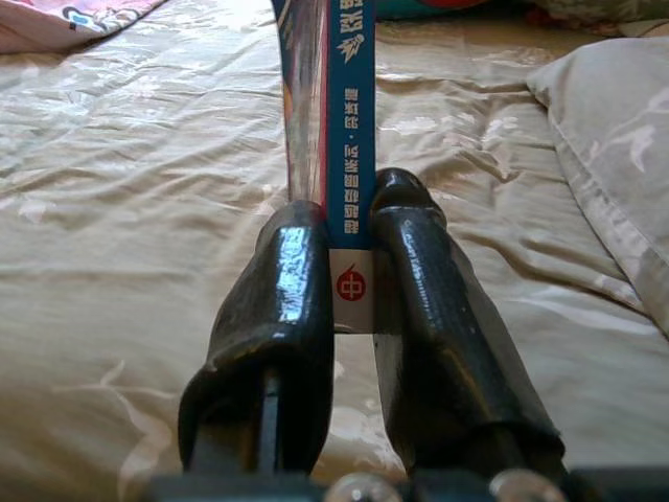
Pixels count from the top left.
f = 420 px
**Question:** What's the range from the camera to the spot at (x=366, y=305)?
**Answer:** 9 cm.

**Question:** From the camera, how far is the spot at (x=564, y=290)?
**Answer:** 35 cm.

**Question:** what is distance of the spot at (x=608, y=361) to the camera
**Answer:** 30 cm.

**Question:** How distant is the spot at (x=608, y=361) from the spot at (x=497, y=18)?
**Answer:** 81 cm.

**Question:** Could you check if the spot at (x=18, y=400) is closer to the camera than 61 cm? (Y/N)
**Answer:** Y.

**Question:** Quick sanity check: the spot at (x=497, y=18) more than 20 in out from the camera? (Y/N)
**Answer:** Y.

